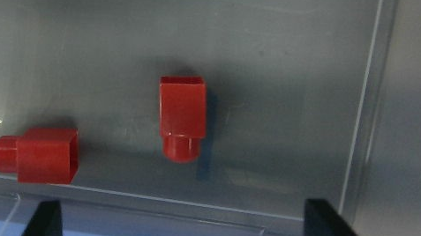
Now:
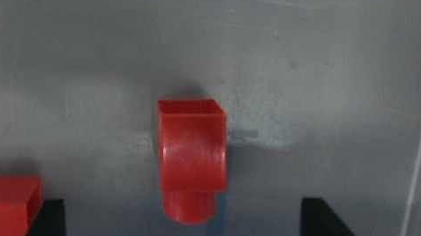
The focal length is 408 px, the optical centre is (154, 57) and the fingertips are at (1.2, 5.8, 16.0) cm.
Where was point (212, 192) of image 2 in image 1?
[196, 138]
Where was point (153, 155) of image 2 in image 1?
[157, 116]
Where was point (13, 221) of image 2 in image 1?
[61, 154]
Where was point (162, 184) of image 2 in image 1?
[161, 131]
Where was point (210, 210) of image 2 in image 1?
[196, 151]
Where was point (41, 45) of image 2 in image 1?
[79, 37]
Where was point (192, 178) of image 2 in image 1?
[182, 127]
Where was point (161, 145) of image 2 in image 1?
[161, 104]
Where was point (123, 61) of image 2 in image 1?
[137, 49]
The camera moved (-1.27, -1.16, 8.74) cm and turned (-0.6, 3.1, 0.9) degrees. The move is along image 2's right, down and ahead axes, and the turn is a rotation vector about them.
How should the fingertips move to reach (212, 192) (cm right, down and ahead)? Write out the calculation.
Match in image 1: (196, 138)
Lens distortion: small
With the camera's turn undone = (196, 138) rotated by (0.6, -3.1, -0.9) degrees = (175, 133)
Shift in y = 133 - 192 = -59 px
Pixels from centre = 133 - 57 = 76 px
Depth = (focal length * move down - pixels from centre * move ahead) / shift = (408 * (-1.16) - 76 * 8.74) / (-59) = (-473.28 - 664.24) / (-59) = -1137.52 / (-59) = 19.3 cm
Right of the camera = (x - centre x) * depth / focal length = (212 - 154) * 19.3 / 408 = 2.7 cm
Down from the camera = (y - centre y) * depth / focal length = (192 - 57) * 19.3 / 408 = 6.4 cm
Offset = (right, down, depth) - fingertips = (2.7, 6.4, 19.3) - (1.2, 5.8, 16.0) = (1.5, 0.6, 3.3) cm
If I closed now, would that point be between the fingertips? no
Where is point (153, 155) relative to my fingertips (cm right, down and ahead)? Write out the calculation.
Match in image 1: (157, 116)
Lens distortion: small
With the camera's turn undone = (157, 116) rotated by (0.6, -3.1, -0.9) degrees = (136, 112)
Shift in y = 112 - 155 = -43 px
Pixels from centre = 112 - 57 = 55 px
Depth = (focal length * move down - pixels from centre * move ahead) / shift = (408 * (-1.16) - 55 * 8.74) / (-43) = (-473.28 - 480.7) / (-43) = -953.98 / (-43) = 22.2 cm
Right of the camera = (x - centre x) * depth / focal length = (153 - 154) * 22.2 / 408 = -0.1 cm
Down from the camera = (y - centre y) * depth / focal length = (155 - 57) * 22.2 / 408 = 5.3 cm
Offset = (right, down, depth) - fingertips = (-0.1, 5.3, 22.2) - (1.2, 5.8, 16.0) = (-1.3, -0.5, 6.2) cm
If I closed now, would that point be between the fingertips? no
